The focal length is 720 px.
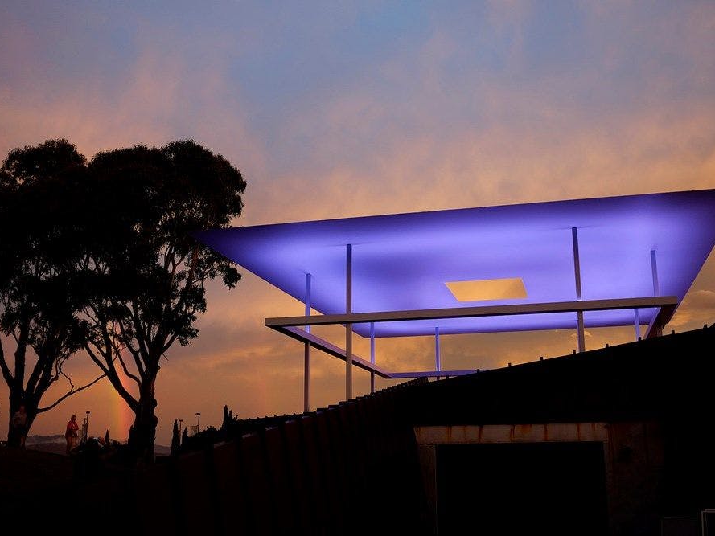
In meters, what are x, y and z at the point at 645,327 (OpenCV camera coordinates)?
(12.22, 2.53, 30.39)

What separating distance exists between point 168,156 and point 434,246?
15.8 m

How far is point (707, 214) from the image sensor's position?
13.0 m

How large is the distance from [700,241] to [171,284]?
58.6ft

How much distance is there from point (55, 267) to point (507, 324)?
52.4 feet

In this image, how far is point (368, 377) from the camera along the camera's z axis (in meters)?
27.2

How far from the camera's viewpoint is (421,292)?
68.0 feet

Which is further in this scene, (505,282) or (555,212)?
(505,282)

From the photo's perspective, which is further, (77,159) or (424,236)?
(77,159)

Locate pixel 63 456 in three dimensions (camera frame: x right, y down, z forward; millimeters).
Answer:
(-9060, 5795, 22400)

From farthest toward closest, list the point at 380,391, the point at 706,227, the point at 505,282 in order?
the point at 505,282, the point at 706,227, the point at 380,391

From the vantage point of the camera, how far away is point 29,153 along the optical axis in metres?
28.7

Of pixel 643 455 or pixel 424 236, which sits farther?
pixel 424 236

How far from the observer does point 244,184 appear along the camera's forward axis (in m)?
29.4

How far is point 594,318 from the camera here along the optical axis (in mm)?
24518

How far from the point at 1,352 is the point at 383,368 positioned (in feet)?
48.0

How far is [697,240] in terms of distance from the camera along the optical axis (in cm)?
1514

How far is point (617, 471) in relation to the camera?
12.3 metres

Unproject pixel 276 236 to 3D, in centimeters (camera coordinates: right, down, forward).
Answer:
(-163, -63, 1452)

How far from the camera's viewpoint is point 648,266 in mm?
17830

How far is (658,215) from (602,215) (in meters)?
1.01

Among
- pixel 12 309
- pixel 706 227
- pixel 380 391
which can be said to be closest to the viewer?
pixel 380 391

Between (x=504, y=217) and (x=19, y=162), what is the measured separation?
2237 centimetres
